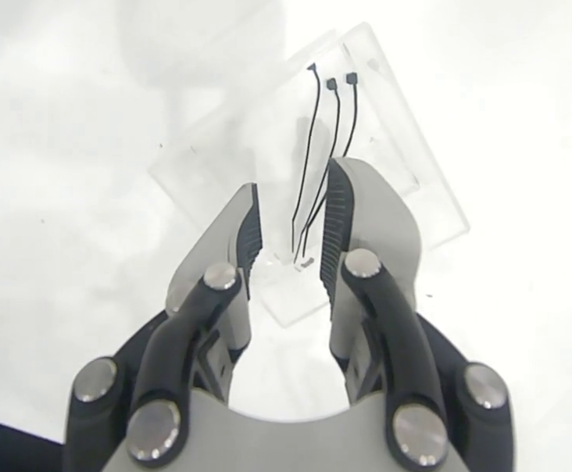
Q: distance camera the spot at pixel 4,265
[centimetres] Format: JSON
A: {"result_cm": 18.7}
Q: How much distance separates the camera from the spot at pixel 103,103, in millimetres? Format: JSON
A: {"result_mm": 149}
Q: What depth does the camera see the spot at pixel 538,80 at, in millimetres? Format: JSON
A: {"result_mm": 151}
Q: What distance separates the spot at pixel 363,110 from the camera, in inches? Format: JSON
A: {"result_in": 6.1}
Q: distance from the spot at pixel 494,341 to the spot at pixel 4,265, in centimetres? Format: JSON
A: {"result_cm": 28.8}
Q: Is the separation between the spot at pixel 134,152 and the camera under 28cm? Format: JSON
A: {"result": true}
